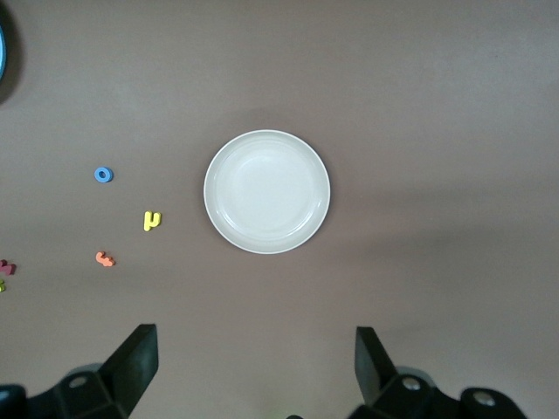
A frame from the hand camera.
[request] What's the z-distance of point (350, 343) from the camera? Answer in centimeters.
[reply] 61.5 centimeters
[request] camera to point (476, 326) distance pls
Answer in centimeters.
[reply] 60.6 centimeters
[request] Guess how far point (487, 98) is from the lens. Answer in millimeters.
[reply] 523 millimeters
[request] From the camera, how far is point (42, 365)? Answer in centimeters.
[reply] 63.2 centimeters
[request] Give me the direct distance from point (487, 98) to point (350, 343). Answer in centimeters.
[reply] 47.1 centimeters
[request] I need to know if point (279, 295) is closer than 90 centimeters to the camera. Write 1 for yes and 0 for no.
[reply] 1
